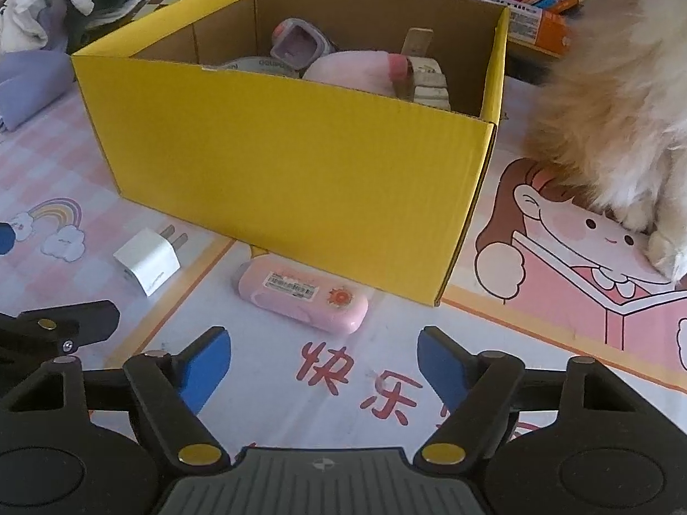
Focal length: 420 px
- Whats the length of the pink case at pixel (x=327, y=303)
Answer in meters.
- Approx. 0.069 meters.
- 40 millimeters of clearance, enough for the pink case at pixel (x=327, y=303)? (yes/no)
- Yes.
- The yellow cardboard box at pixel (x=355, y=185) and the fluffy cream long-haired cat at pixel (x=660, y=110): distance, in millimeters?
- Approx. 203 millimeters.
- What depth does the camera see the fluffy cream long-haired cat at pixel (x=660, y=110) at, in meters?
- Approx. 0.184 meters.
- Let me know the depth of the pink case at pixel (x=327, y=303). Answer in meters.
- Approx. 0.204 meters.
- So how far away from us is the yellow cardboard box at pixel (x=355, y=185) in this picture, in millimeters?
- Approx. 184 millimeters.
